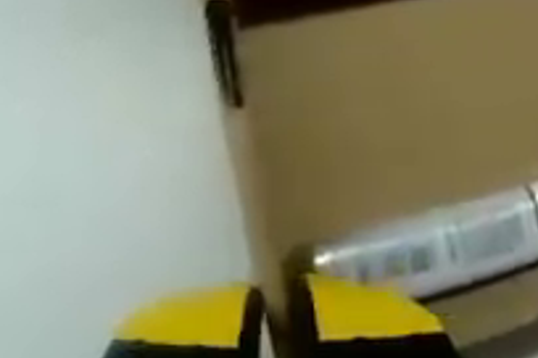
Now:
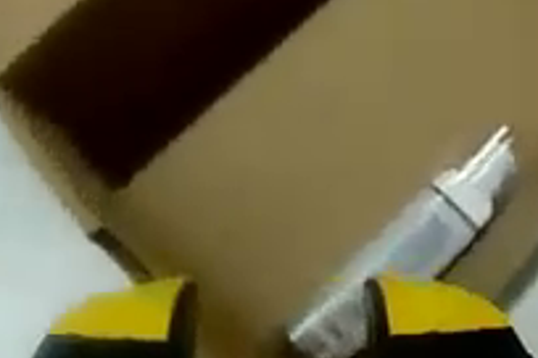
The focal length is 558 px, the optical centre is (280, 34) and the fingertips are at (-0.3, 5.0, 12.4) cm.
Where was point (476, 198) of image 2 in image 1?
out of view
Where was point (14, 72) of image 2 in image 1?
out of view
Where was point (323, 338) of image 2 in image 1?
[347, 274]
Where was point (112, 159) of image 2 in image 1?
out of view
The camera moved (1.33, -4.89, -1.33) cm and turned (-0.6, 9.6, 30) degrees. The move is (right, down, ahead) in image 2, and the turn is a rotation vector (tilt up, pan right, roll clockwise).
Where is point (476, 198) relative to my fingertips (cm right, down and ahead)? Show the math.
Same point in image 1: out of view, so can't triangulate
Depth: about 19.9 cm
Right of the camera: about 7.5 cm
Down from the camera: about 6.3 cm
From the fingertips = (right, down, depth) - fingertips = (7.5, 6.3, 19.9) - (-0.3, 5.0, 12.4) = (7.8, 1.3, 7.5) cm
Between the fingers? no
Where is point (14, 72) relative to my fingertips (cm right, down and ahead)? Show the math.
Same point in image 1: out of view, so can't triangulate
Depth: about 16.9 cm
Right of the camera: about -8.8 cm
Down from the camera: about 1.3 cm
From the fingertips = (right, down, depth) - fingertips = (-8.8, 1.3, 16.9) - (-0.3, 5.0, 12.4) = (-8.5, -3.7, 4.5) cm
Between the fingers? no
